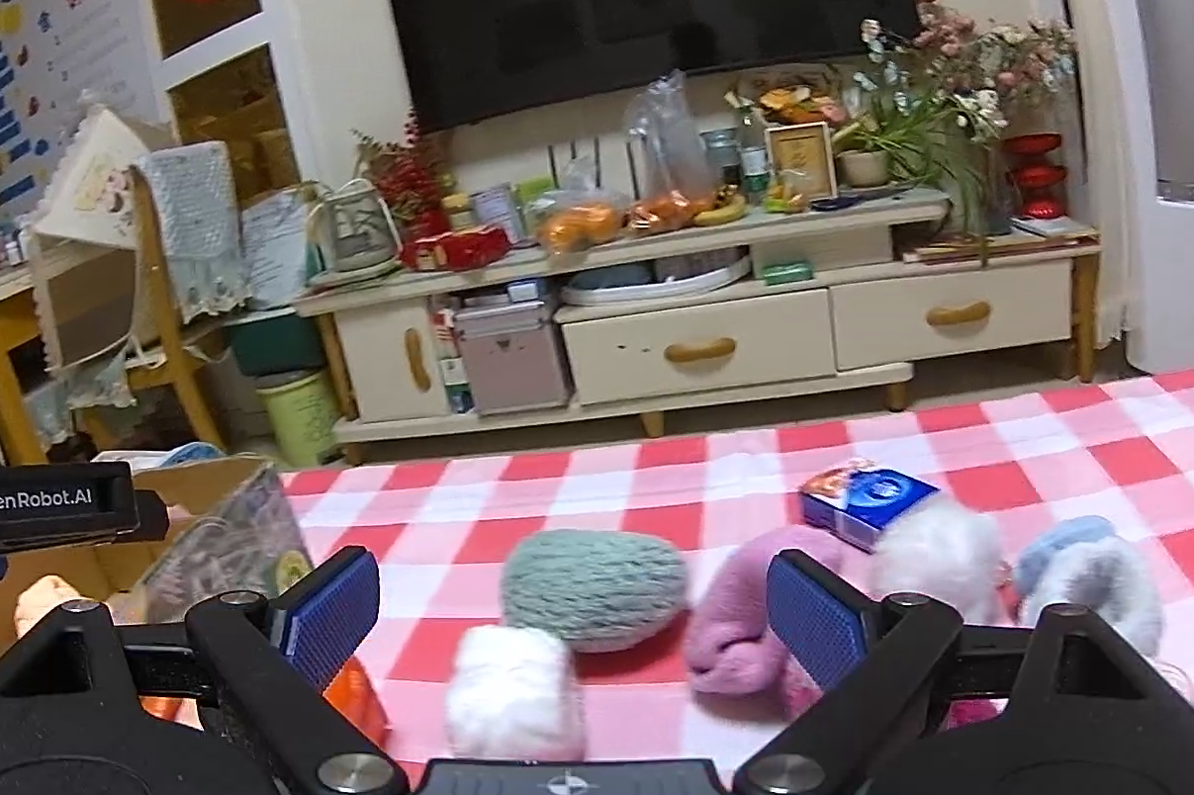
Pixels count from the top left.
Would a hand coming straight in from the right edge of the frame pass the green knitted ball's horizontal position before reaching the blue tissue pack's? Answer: no
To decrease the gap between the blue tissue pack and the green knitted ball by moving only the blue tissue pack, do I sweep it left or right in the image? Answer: left
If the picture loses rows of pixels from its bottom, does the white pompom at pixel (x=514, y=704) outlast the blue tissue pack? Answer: no
